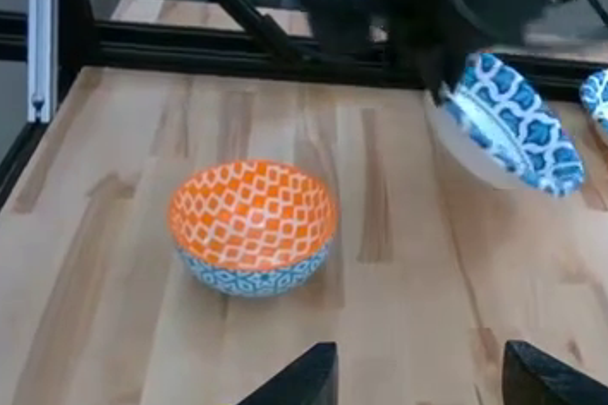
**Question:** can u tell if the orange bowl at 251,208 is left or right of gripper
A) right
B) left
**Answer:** B) left

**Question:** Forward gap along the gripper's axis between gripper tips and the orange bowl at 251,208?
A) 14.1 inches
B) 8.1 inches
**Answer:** A) 14.1 inches

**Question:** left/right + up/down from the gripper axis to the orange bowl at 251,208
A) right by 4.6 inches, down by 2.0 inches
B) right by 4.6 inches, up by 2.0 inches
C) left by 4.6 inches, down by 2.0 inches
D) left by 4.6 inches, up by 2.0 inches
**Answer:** C) left by 4.6 inches, down by 2.0 inches

